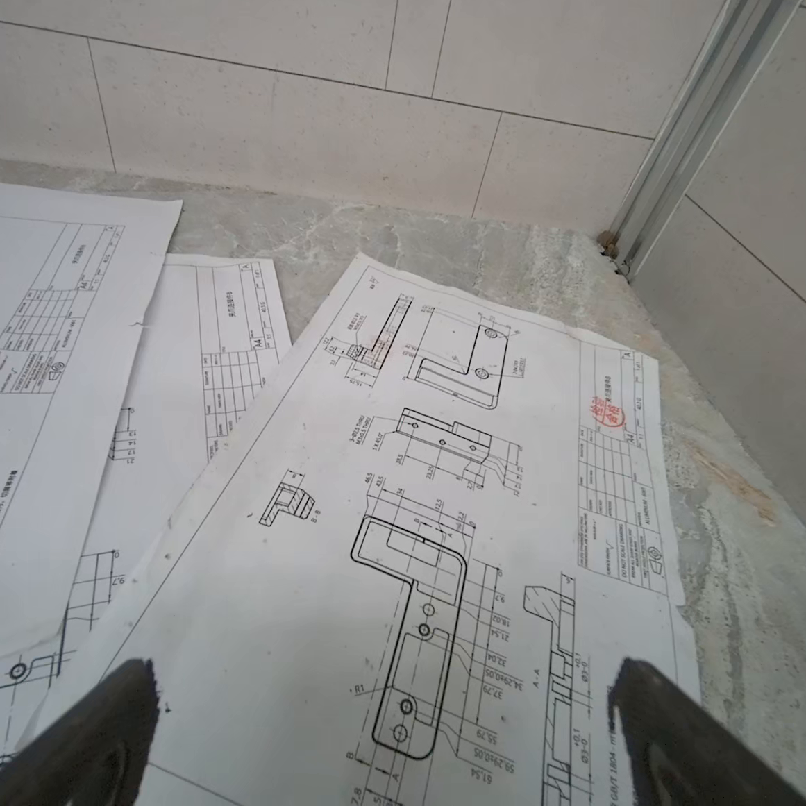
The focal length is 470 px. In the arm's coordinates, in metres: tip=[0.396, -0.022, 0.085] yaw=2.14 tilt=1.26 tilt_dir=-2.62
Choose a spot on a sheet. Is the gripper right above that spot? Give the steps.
Sheet: pixel (407, 578)
Where the gripper would land: (344, 765)
Offset right in the image ≈ 0.021 m
Offset up in the image ≈ 0.058 m
Image right, in the arm's axes = (cos(yaw), sin(yaw)) = (cos(2.14), sin(2.14)) = (-0.539, 0.842)
Image up, in the arm's axes = (-sin(yaw), cos(yaw)) = (-0.842, -0.539)
Move = offset right × image right + offset up × image up = 0.021 × (-0.539, 0.842) + 0.058 × (-0.842, -0.539) = (-0.060, -0.014) m
Goal = tip + move = (0.396, -0.022) + (-0.060, -0.014) = (0.336, -0.036) m
Length of the move = √((-0.060)² + (-0.014)²) = 0.062 m
Lined up (within 0.02 m)? 0.062 ≥ 0.02, so no
